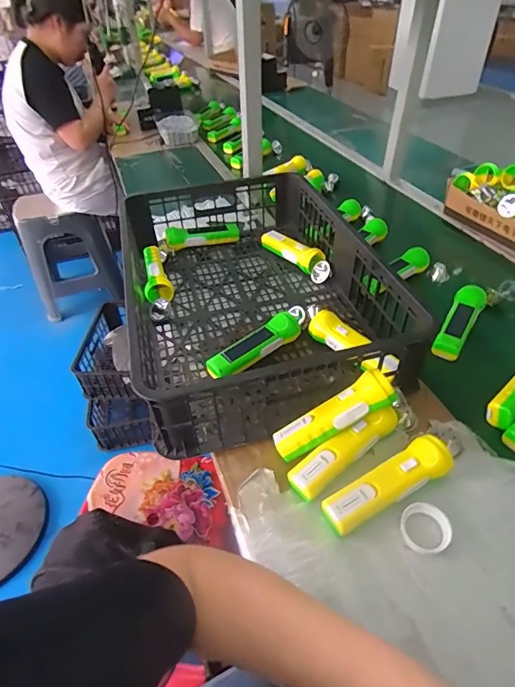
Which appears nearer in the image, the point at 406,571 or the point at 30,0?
the point at 406,571

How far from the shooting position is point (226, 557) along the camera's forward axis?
0.35m

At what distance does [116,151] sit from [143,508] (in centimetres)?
102.6

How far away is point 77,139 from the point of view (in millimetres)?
1204

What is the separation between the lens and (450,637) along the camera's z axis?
1.274 ft

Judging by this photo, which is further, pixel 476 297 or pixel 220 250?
pixel 220 250

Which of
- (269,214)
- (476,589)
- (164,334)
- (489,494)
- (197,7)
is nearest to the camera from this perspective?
(476,589)

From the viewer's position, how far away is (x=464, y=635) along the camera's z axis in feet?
1.27

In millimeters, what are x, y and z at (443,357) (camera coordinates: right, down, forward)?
(297, 22, 652)

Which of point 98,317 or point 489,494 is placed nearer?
point 489,494

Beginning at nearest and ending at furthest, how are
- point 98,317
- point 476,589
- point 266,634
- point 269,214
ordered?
1. point 266,634
2. point 476,589
3. point 269,214
4. point 98,317

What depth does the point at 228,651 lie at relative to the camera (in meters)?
0.30

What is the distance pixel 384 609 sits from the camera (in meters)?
0.41

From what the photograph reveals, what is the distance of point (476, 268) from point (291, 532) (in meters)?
0.77

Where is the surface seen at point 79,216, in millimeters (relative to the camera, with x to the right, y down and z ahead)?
(-608, -433, 1395)

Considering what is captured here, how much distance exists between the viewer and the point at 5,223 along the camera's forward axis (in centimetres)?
173.4

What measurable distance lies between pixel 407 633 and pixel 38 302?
1698 mm

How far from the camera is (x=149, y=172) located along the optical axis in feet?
3.92

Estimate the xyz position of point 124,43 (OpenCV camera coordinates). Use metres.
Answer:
(-0.510, -1.143, 1.556)

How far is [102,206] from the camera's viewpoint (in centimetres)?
142.0

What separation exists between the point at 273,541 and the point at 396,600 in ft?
0.44

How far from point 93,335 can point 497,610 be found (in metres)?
1.23

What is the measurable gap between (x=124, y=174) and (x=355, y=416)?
98.4 centimetres
